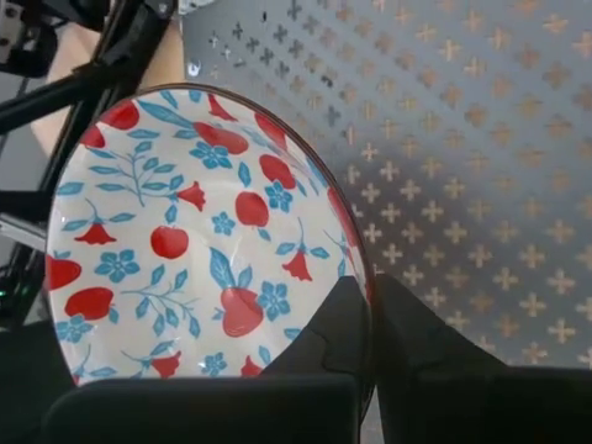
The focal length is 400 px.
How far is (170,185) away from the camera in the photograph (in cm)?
14.9

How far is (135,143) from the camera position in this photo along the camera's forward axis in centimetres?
13.7

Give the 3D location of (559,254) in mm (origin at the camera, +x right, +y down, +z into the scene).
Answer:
(84, 10, 121)

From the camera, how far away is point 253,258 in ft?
0.48

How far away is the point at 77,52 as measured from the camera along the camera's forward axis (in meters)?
0.55

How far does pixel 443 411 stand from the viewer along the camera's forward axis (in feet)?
0.17

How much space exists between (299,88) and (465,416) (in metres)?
0.16

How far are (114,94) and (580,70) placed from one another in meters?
0.49

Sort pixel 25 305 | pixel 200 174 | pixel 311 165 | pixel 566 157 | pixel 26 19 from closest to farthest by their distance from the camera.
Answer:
1. pixel 311 165
2. pixel 566 157
3. pixel 200 174
4. pixel 26 19
5. pixel 25 305

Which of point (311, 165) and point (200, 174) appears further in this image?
point (200, 174)

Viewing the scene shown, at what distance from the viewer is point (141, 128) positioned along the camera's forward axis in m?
0.13

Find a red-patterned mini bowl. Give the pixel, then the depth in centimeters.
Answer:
[197,234], 15.7 centimeters

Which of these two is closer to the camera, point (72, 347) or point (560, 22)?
point (560, 22)

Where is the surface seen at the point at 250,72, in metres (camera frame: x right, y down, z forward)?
(-0.021, -0.071, 0.191)

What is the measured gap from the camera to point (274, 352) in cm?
14.5

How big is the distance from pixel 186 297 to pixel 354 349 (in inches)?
4.25

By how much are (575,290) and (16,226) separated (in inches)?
22.72

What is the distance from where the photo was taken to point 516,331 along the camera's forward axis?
128mm
